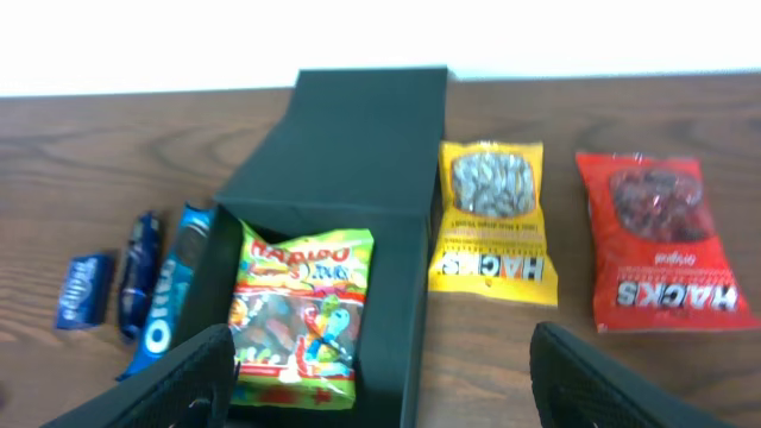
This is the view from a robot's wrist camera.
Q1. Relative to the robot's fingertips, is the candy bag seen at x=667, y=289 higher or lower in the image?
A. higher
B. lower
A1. A

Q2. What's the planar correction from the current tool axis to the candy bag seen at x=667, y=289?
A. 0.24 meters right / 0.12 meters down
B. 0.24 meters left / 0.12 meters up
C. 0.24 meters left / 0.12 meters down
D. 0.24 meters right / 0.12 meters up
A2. A

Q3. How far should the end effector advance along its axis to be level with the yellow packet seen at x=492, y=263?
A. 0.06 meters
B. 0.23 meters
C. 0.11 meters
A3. B

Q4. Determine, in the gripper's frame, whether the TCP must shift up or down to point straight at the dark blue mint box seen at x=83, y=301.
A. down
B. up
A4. A

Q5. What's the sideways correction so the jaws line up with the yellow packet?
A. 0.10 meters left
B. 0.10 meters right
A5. B

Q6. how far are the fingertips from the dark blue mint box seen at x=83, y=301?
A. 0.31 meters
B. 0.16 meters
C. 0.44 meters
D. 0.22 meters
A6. C

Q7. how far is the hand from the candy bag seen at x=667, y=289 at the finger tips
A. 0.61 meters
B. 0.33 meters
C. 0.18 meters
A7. B

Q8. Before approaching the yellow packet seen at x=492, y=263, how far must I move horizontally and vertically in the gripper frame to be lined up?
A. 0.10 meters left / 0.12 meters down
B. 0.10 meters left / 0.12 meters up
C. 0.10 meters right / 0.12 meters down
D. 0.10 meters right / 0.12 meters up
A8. C

